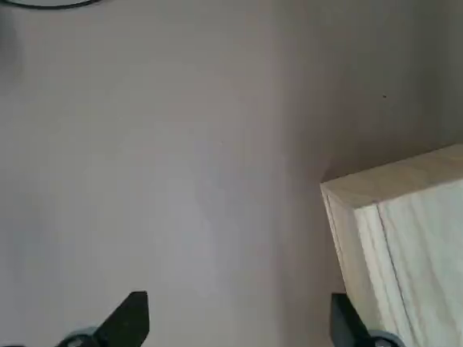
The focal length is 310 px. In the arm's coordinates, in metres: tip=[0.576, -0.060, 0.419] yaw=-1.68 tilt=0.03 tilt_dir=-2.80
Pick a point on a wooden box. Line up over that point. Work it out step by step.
Wooden box: pixel (420, 223)
Going straight down, the gripper lands at: (253, 188)
Gap right in the picture ≈ 0.206 m
Gap up in the picture ≈ -0.019 m
Picture right, in the arm's axes = (cos(yaw), sin(yaw)) = (cos(-1.68), sin(-1.68)) = (-0.109, -0.994)
Picture up, in the arm's axes = (-sin(yaw), cos(yaw)) = (0.994, -0.109)
Move = gap right * picture right + gap up * picture up = 0.206 * (-0.109, -0.994) + (-0.019) * (0.994, -0.109) = (-0.041, -0.203) m
Goal = tip + move = (0.576, -0.060) + (-0.041, -0.203) = (0.535, -0.263) m
Length of the move = sqrt((-0.041)^2 + (-0.203)^2) = 0.207 m
Lined up before the move (within 0.02 m)? 0.207 >= 0.02, so no
